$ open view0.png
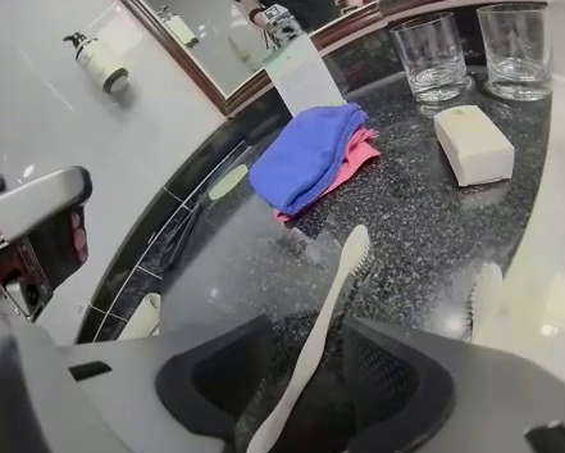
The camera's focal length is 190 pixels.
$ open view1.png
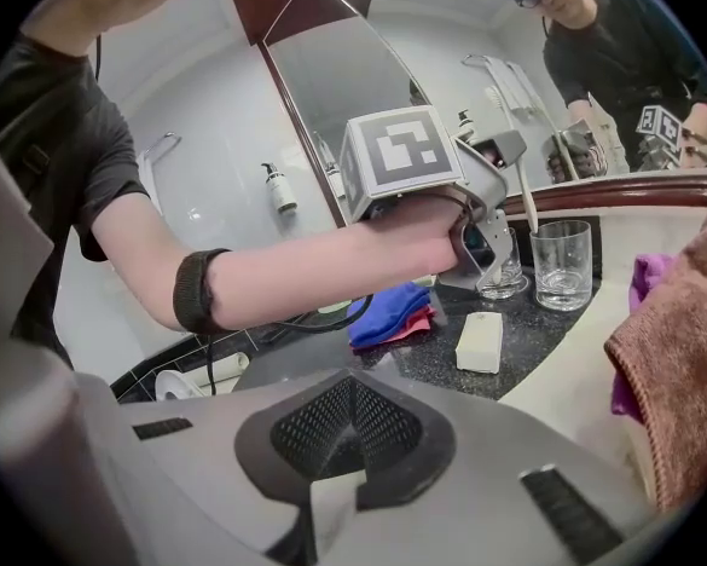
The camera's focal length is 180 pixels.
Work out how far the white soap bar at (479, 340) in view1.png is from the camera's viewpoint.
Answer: around 156 millimetres
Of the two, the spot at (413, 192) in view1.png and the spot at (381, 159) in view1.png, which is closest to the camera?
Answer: the spot at (381, 159) in view1.png
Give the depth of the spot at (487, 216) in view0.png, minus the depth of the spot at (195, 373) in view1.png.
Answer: -488 millimetres
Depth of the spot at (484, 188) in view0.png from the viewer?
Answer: around 91 millimetres
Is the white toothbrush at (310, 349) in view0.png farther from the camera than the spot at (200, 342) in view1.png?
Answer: no
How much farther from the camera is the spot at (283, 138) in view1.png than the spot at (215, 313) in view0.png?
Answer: 287 millimetres
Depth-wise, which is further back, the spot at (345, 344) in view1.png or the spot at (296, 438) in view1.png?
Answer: the spot at (345, 344) in view1.png
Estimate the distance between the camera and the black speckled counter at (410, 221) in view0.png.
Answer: around 121 millimetres
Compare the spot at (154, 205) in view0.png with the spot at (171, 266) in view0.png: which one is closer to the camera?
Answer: the spot at (171, 266) in view0.png
